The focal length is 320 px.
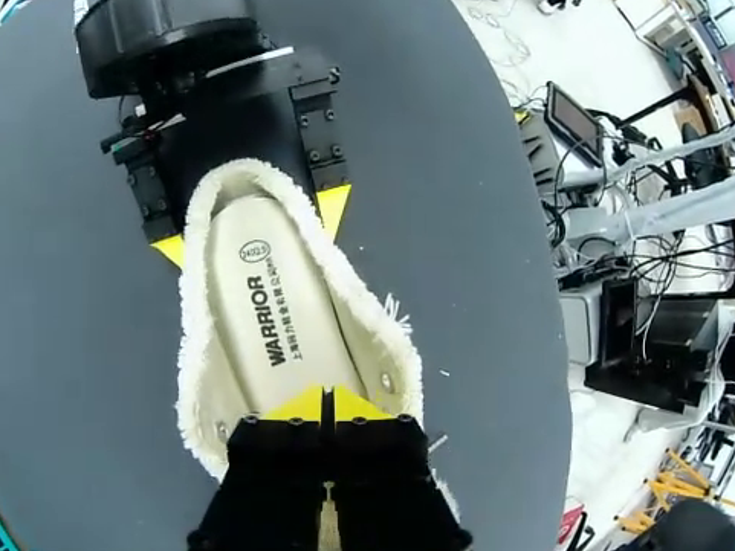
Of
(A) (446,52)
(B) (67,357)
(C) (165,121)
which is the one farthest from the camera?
(A) (446,52)

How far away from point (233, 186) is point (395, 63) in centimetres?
16.9

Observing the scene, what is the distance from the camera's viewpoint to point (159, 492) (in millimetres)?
166

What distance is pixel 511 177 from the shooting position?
0.233 meters

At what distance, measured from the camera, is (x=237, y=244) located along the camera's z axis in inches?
6.41

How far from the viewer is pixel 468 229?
0.221m

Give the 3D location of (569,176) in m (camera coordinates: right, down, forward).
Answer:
(0.617, -0.292, 0.806)

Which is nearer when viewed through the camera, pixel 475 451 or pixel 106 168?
pixel 106 168

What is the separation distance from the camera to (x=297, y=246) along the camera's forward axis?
169 mm

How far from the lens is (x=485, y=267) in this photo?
22.2cm

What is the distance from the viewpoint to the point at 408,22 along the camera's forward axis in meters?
0.226

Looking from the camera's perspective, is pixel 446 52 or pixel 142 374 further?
pixel 446 52

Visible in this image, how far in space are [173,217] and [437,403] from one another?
206 millimetres

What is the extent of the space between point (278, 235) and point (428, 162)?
0.394ft

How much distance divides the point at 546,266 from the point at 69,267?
14.59 inches

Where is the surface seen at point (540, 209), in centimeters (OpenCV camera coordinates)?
(14.5, -5.3, 23.8)

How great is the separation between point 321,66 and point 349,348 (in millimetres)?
147

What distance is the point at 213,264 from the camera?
157 mm

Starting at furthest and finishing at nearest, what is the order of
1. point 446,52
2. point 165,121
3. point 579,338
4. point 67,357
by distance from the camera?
1. point 579,338
2. point 446,52
3. point 67,357
4. point 165,121

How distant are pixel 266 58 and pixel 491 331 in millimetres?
220

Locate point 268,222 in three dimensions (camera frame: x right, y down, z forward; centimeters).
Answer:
(-5.3, -2.9, 16.6)

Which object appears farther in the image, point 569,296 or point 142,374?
point 569,296

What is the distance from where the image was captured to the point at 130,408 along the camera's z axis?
168 mm
